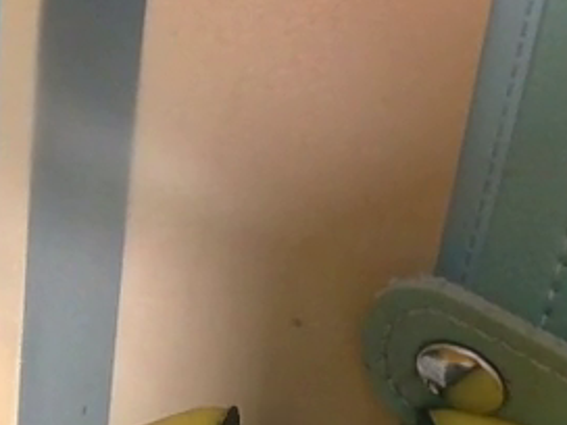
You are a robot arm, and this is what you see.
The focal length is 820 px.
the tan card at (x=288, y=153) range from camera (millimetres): 91
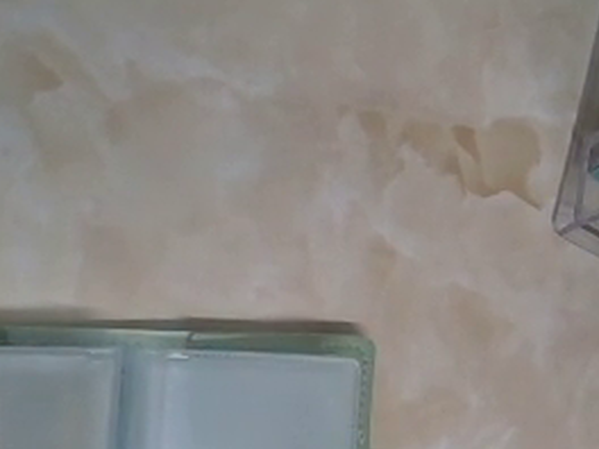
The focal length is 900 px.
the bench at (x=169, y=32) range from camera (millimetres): 220
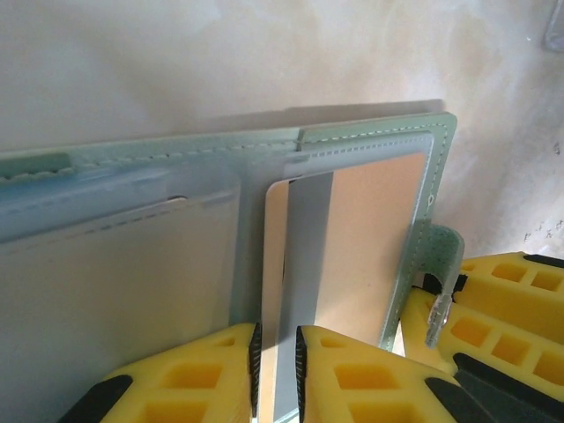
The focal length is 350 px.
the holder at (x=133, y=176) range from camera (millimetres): 63
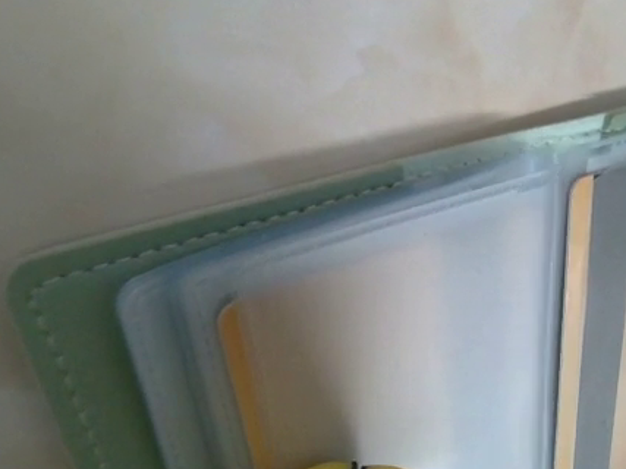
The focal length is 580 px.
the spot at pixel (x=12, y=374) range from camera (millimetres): 78
